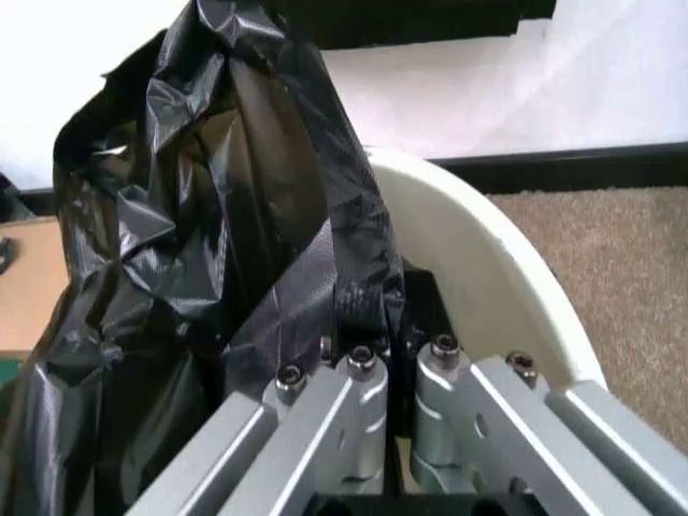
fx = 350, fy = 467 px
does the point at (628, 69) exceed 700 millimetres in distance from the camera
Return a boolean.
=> false
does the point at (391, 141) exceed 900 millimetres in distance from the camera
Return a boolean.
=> false
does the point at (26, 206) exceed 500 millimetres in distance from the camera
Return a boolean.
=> true
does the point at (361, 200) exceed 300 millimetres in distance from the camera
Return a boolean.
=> false
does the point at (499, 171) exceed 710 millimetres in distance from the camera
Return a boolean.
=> false
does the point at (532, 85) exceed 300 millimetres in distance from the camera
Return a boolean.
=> true
